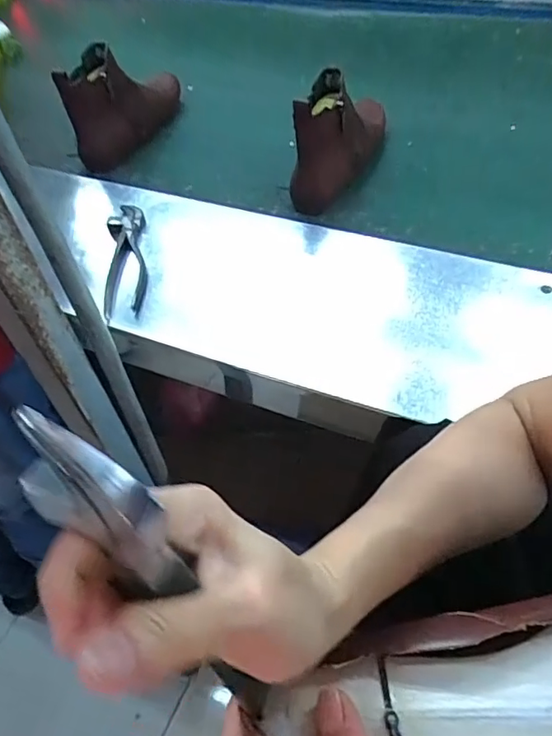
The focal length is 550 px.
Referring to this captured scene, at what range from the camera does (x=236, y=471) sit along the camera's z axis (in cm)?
68.6

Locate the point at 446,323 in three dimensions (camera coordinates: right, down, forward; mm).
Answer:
(175, -45, 563)

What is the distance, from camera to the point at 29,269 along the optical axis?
33.3cm

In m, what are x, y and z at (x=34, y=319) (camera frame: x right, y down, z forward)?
(-0.154, -0.031, 0.349)

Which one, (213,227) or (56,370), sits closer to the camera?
(56,370)

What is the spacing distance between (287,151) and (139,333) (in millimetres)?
429

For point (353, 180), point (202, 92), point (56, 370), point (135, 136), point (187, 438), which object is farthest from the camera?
point (202, 92)

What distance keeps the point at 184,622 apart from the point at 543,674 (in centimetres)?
17.7

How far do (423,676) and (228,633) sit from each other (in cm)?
12.9

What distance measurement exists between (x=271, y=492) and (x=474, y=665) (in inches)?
17.56

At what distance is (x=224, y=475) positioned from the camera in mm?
694

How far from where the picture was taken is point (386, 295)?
0.692m

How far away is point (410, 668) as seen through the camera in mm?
257

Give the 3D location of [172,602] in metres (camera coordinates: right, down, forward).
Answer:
(-0.033, 0.075, 0.175)

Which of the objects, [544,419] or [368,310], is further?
[368,310]

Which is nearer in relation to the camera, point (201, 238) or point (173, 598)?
point (173, 598)

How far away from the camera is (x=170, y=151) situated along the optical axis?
89.9cm

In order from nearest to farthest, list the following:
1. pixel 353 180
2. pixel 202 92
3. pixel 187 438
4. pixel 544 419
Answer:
pixel 544 419 < pixel 187 438 < pixel 353 180 < pixel 202 92

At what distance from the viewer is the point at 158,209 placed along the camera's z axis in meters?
0.726

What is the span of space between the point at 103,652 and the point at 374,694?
15.3cm

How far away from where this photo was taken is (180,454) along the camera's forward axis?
0.692 metres

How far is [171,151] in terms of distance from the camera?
2.952 feet

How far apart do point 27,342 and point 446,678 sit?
30.9cm
